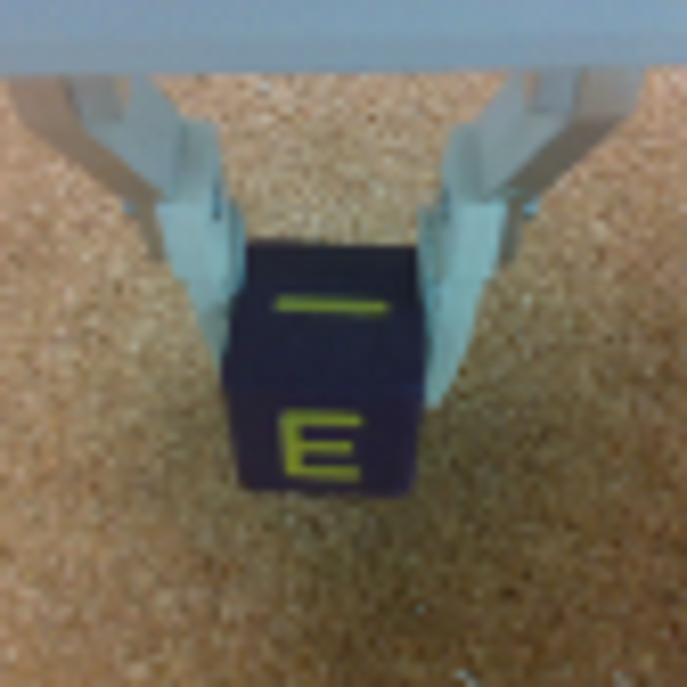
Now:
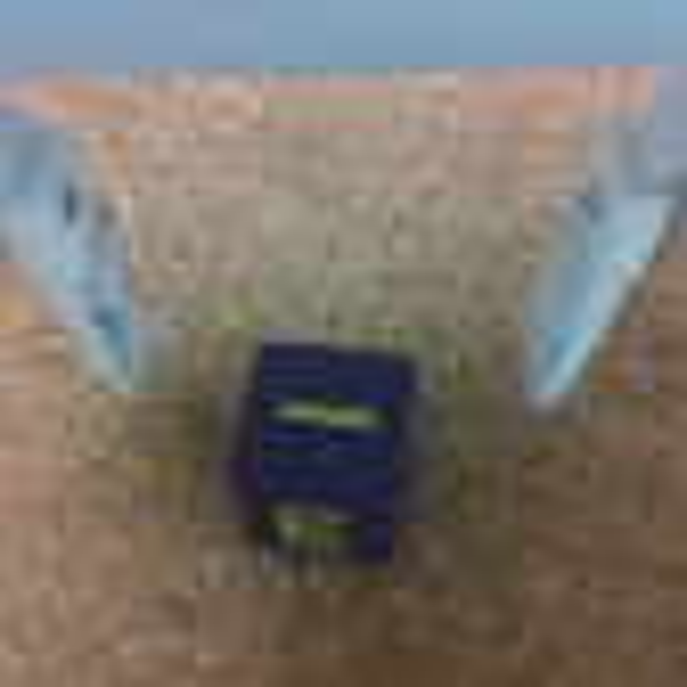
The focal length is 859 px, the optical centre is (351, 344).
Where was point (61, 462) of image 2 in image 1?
[101, 431]
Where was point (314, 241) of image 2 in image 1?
[340, 232]
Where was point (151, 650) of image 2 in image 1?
[183, 602]
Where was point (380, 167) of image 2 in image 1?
[400, 160]
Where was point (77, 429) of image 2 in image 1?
[116, 401]
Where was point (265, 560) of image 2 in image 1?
[287, 523]
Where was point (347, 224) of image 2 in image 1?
[371, 216]
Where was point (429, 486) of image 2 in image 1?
[440, 459]
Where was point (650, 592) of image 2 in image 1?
[648, 561]
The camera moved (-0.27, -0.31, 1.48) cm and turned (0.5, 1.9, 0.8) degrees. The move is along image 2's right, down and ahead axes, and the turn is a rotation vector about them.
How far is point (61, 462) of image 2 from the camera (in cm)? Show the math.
In image 1: (101, 431)
Lens distortion: small
Without the rotation = (101, 431) rotated by (-0.5, -1.9, -0.8) degrees = (71, 443)
Disparity in y = 443 - 462 = -19 px
Pixels from centre = 443 - 344 = 99 px
Depth = (focal length * move down - pixels from centre * move ahead) / disparity = (859 * (-0.31) - 99 * 1.48) / (-19) = (-266.29 - 146.52) / (-19) = -412.81 / (-19) = 21.7 cm
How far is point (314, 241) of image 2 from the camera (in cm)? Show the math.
In image 1: (340, 232)
Lens distortion: small
Without the rotation = (340, 232) rotated by (-0.5, -1.9, -0.8) degrees = (310, 240)
Disparity in x = 310 - 314 = -4 px, too small to triangulate
Depth: about 24.4 cm
